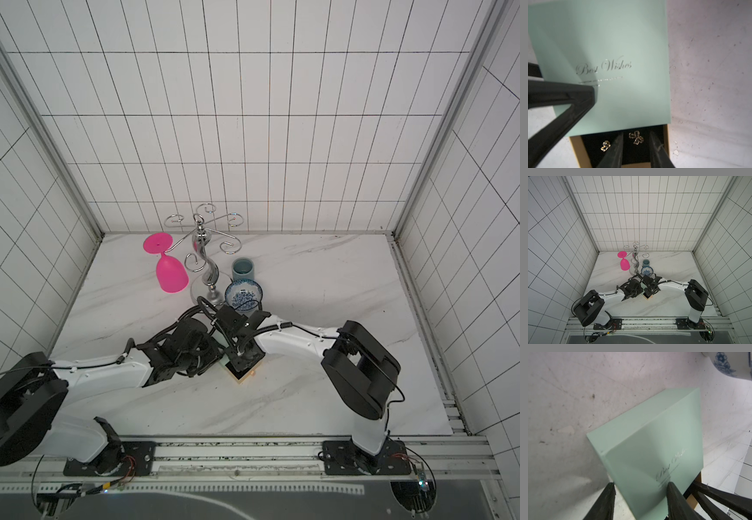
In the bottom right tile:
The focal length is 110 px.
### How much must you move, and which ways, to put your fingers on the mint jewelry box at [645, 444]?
6mm right; 45mm up; 6mm back

